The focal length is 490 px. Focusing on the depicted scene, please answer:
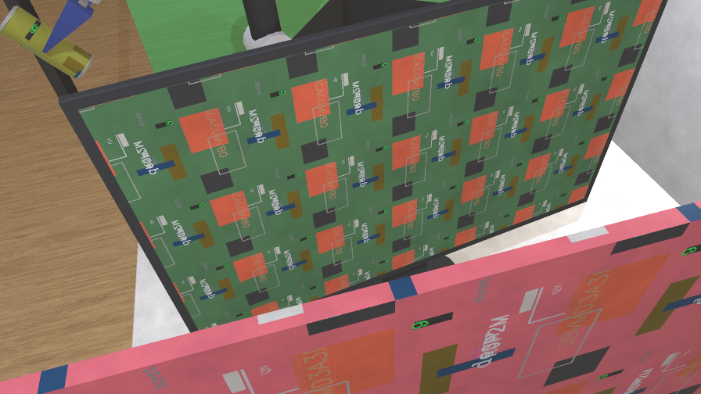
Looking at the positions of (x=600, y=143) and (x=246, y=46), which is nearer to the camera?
(x=600, y=143)

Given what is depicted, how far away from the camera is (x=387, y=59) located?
408 millimetres

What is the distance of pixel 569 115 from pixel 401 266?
0.868 ft

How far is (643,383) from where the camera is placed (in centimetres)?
77.7

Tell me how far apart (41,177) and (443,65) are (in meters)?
2.329

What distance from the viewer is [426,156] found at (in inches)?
19.88

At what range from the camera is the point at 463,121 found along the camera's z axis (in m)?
0.492

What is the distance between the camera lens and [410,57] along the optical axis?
41.6 centimetres

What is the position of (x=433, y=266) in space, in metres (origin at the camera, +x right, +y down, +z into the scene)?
(0.131, 0.110, 0.783)

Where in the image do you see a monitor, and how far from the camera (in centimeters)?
(361, 146), 46.1 centimeters

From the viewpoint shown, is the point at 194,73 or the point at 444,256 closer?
the point at 194,73

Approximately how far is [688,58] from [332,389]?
0.975 meters

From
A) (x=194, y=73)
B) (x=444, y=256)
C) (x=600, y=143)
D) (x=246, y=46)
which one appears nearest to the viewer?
(x=194, y=73)

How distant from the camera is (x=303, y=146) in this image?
0.434 meters

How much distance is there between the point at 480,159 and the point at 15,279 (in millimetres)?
1924

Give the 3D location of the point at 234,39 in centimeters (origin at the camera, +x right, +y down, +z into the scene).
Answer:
(-33.5, -45.5, 141.9)

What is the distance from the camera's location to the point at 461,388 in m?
0.594

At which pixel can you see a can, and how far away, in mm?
(37,39), 812 mm

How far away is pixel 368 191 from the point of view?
50.6 cm
